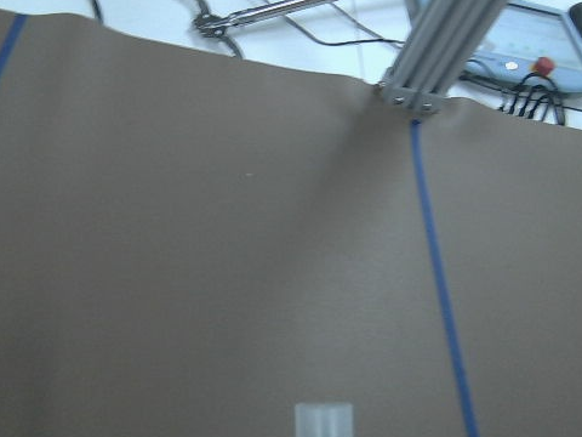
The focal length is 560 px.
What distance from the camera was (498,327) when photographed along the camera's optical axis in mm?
474

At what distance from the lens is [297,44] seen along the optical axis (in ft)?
2.61

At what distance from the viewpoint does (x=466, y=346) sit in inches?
17.86

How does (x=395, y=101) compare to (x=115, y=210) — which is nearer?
(x=115, y=210)

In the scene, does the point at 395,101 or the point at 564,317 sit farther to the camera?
the point at 395,101

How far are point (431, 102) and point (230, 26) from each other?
0.31 meters

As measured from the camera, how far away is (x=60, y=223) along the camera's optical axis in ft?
1.38

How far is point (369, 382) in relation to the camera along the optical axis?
0.41 meters

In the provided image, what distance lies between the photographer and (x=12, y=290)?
38.1 centimetres

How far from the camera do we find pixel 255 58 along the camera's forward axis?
754mm

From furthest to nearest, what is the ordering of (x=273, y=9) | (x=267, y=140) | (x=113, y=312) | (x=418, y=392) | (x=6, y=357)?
(x=273, y=9) → (x=267, y=140) → (x=418, y=392) → (x=113, y=312) → (x=6, y=357)

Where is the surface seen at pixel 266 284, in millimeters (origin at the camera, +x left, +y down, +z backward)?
(19, 51, -437)

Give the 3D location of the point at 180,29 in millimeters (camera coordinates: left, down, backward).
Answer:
(148, -252, -749)

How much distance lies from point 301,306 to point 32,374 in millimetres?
192

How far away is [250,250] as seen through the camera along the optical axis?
45.1cm

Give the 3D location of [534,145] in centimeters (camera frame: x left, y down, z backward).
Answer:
(-27.3, -8.3, -63.4)

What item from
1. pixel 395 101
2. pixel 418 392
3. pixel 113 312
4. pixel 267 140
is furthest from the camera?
pixel 395 101

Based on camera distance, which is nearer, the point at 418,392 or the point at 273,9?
the point at 418,392

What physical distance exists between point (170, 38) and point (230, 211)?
1.205 feet

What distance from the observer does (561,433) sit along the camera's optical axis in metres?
0.43

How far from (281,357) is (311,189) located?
16.2cm

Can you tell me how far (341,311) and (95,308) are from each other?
18.3cm

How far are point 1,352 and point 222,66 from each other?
13.41 inches
